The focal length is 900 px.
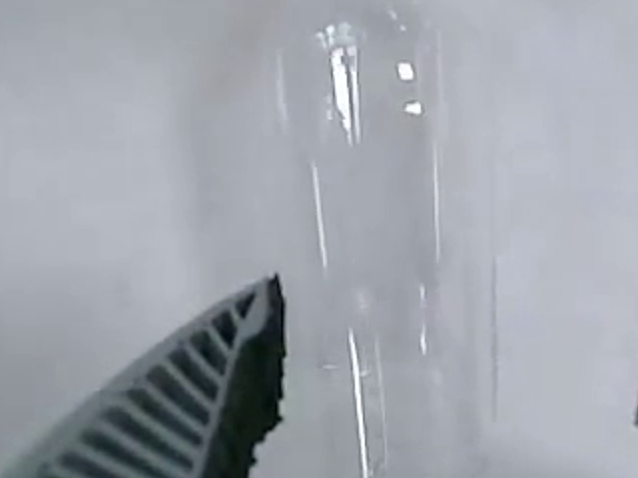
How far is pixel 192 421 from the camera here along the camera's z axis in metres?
0.10

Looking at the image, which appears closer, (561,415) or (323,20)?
(323,20)

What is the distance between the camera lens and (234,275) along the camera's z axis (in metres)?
0.21

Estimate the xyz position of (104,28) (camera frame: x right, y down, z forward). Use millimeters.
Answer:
(-44, -43, 184)

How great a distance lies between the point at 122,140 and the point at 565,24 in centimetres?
9.6

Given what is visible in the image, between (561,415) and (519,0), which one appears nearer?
(519,0)

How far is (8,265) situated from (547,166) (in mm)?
122

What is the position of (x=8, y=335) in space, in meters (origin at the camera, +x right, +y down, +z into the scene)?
(-0.072, 0.022, 0.217)

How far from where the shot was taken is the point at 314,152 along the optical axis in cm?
19.2

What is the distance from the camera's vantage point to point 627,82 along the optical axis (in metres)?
0.18

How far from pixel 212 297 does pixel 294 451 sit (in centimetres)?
4.6

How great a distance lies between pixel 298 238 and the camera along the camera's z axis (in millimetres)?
201

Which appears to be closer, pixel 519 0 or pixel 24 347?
pixel 519 0

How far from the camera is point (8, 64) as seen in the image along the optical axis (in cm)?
18.9

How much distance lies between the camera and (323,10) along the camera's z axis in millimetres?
179

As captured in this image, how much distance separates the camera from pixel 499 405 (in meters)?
0.22

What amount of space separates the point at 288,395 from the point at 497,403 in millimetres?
50

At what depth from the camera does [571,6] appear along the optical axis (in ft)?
0.58

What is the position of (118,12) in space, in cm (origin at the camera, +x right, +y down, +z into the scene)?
(-4.1, -4.6, 18.2)

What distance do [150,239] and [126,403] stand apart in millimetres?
103

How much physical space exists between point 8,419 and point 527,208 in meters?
0.14
